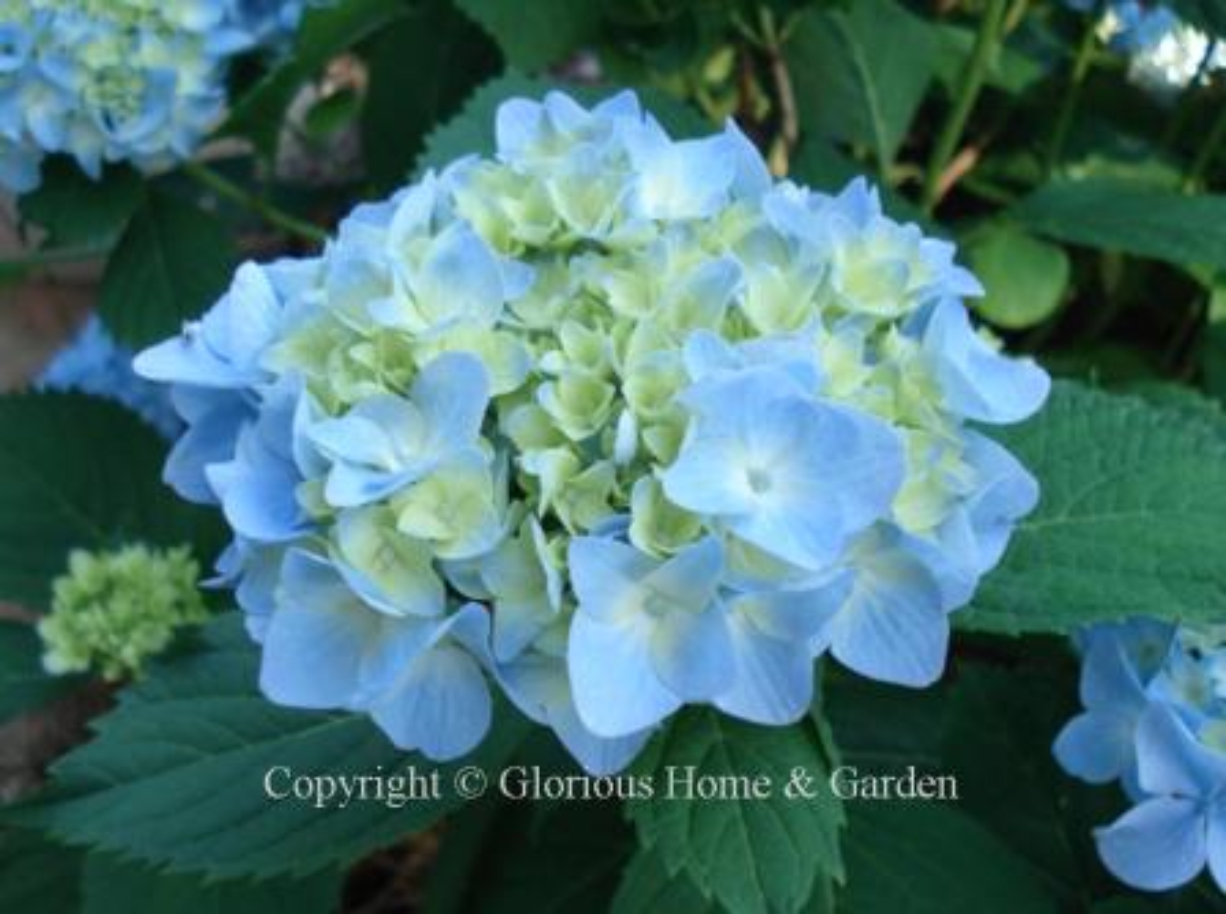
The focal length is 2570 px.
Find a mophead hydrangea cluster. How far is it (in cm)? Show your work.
Pixel: (597, 439)
Endpoints: (171, 463), (1041, 398)
Size in the image = sqrt((1041 - 171)**2 + (463 - 398)**2) = 872 px
Real size ~ 14.0 cm
Distance from the camera = focal length * real size / size in the image = 2570 * 14.0 / 872 = 41.3 cm
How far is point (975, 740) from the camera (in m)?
0.552
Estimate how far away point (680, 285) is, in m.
0.418
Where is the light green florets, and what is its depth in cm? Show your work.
Pixel: (119, 608)
Endpoints: (45, 652), (198, 567)
Size in the image = sqrt((198 - 45)**2 + (652 - 567)**2) = 175 px
Real size ~ 4.1 cm
Distance from the camera = focal length * real size / size in the image = 2570 * 4.1 / 175 = 60.2 cm
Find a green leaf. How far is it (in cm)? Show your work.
Pixel: (223, 767)
Endpoints: (15, 811), (496, 767)
Size in the image = sqrt((496 - 15)**2 + (811 - 767)**2) = 483 px
Real size ~ 9.4 cm
Distance from the camera = focal length * real size / size in the image = 2570 * 9.4 / 483 = 50.0 cm
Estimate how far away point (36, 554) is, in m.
0.671
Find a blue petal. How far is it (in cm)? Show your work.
Pixel: (562, 715)
Endpoints: (510, 663), (622, 767)
Size in the image = sqrt((622 - 510)**2 + (767 - 663)**2) = 153 px
Real size ~ 2.4 cm
Distance from the camera = focal length * real size / size in the image = 2570 * 2.4 / 153 = 40.3 cm
